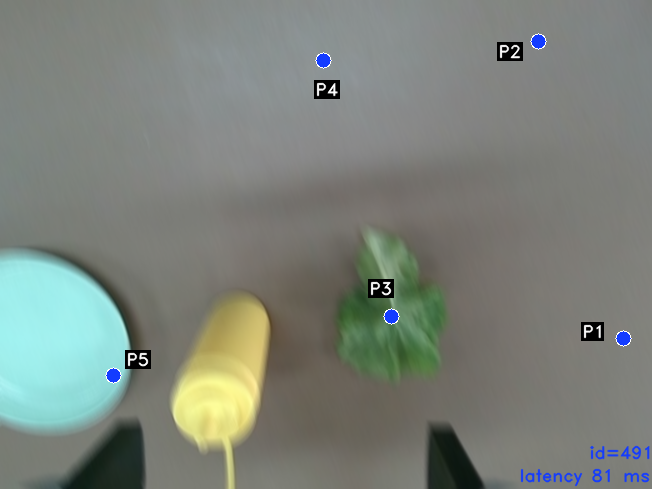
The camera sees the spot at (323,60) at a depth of 44.7 centimeters.
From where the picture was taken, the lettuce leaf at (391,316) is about 49.4 centimeters away.
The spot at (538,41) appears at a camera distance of 44.5 centimeters.
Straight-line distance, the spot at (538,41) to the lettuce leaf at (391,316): 29.2 centimeters.
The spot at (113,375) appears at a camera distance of 51.1 centimeters.
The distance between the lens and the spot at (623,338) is 52.4 centimeters.
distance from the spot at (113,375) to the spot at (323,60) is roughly 38.8 centimeters
